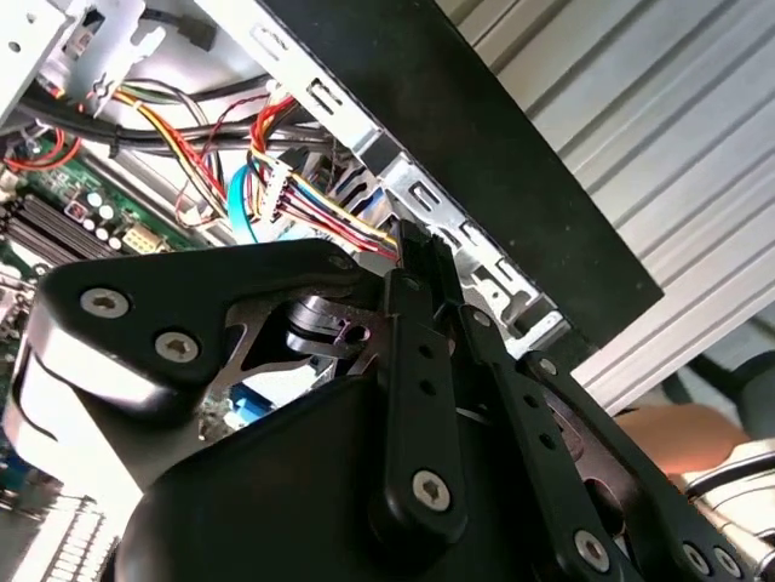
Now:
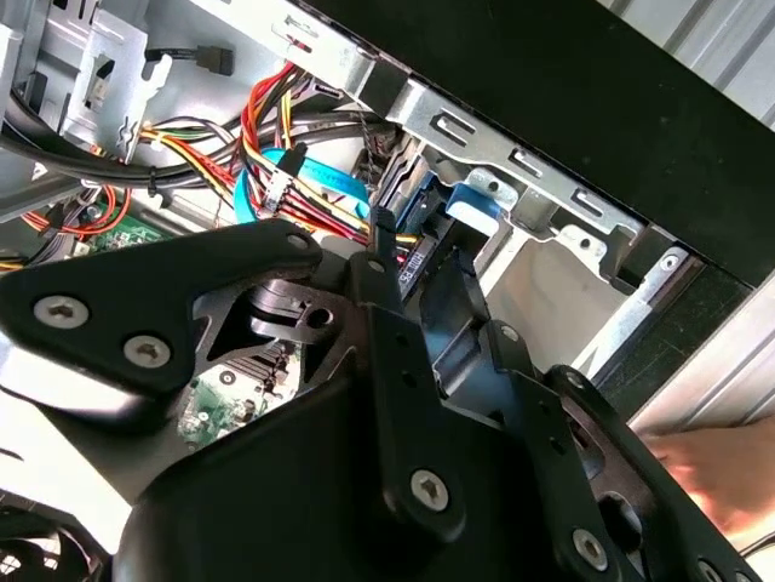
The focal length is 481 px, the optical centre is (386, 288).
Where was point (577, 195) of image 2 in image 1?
[498, 263]
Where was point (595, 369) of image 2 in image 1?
hidden
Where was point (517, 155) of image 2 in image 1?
[465, 226]
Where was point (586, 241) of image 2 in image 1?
[496, 294]
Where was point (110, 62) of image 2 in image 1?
[97, 14]
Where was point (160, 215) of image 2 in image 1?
[103, 163]
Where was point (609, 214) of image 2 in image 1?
[518, 281]
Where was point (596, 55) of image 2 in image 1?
[535, 174]
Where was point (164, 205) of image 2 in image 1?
[111, 156]
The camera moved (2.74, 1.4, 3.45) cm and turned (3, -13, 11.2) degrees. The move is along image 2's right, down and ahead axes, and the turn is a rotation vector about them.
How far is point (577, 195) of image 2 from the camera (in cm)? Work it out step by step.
Same point in image 1: (498, 263)
Lens distortion: small
Corrected for the turn = (498, 263) rotated by (-3, 13, -11.2) degrees = (615, 253)
Disparity in y = 253 - 195 = 58 px
Pixels from centre = 253 - 288 = -35 px
Depth = (focal length · move down - pixels from centre · move ahead) / disparity = (481 · 1.4 - (-35) · 3.45) / 58 = (673.4 - (-120.75)) / 58 = 794.15 / 58 = 13.7 cm
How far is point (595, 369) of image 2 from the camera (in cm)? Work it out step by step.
Same point in image 1: hidden, so can't triangulate
Depth by eye ≈ 16.0 cm
